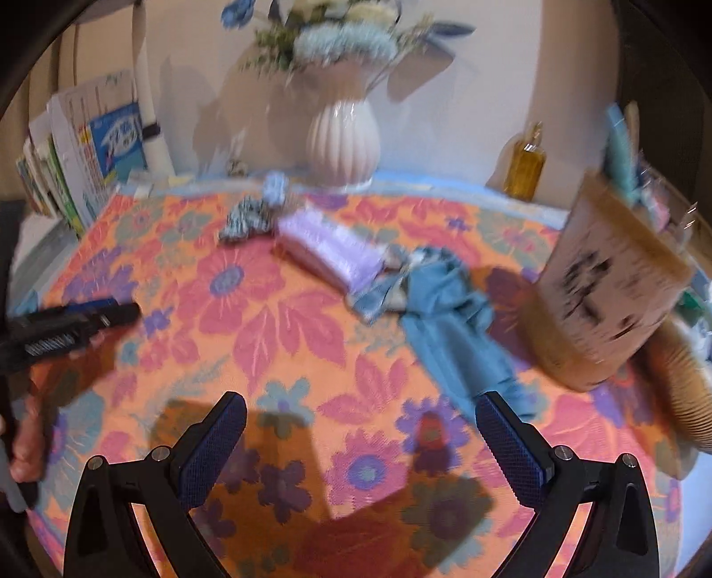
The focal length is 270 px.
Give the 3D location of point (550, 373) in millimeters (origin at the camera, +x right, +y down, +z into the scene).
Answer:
(125, 38, 146)

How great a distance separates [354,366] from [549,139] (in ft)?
1.467

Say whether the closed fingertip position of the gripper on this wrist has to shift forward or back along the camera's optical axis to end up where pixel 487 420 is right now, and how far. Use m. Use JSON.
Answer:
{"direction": "back", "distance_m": 0.034}

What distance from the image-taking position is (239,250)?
230mm

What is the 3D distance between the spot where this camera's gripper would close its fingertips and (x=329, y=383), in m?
0.027

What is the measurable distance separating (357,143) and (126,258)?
0.299 metres

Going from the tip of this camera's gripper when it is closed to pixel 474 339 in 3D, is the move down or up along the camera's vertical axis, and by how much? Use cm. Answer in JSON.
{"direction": "up", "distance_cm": 2.2}

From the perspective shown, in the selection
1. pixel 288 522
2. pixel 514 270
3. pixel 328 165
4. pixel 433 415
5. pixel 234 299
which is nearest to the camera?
pixel 288 522

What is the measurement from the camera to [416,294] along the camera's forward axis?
0.170 meters

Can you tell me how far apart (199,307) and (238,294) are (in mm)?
33

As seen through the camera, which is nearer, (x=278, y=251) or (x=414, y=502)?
(x=414, y=502)

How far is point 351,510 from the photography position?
104 millimetres

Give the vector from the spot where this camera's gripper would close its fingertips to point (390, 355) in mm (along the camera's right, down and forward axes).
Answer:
(17, -12, 33)

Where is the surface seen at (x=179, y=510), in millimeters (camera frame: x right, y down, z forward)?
(-42, 46, 41)

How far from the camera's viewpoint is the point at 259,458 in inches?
4.66

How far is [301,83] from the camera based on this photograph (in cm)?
29.1

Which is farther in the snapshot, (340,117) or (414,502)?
(340,117)

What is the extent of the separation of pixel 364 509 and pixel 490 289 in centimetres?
18.0

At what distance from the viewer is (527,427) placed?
75 millimetres

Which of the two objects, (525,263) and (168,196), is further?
(168,196)

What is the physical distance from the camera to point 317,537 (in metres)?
0.094

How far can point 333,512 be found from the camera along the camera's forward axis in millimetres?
103

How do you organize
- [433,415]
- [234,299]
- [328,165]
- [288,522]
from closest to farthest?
[288,522] < [433,415] < [234,299] < [328,165]

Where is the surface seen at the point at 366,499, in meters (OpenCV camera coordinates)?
(0.003, 0.086, 0.108)

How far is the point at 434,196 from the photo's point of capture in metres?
0.304

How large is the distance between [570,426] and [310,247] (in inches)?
8.43

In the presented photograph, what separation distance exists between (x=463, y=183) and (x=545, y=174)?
0.153 meters
